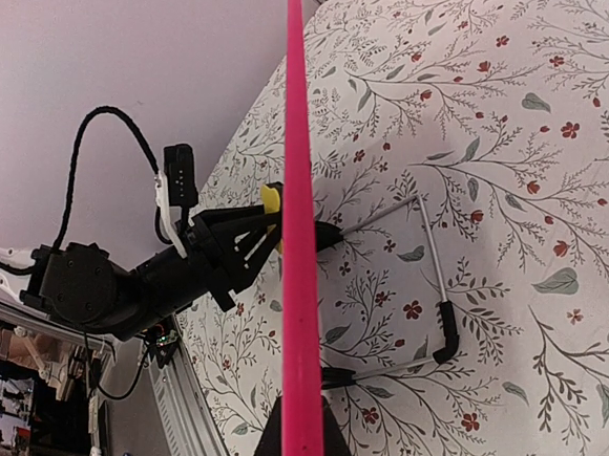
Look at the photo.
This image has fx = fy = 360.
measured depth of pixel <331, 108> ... 0.49 metres.
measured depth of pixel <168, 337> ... 0.56 metres.
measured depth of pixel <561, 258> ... 0.21 metres.
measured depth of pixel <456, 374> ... 0.23 metres.
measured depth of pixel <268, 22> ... 0.71 metres.
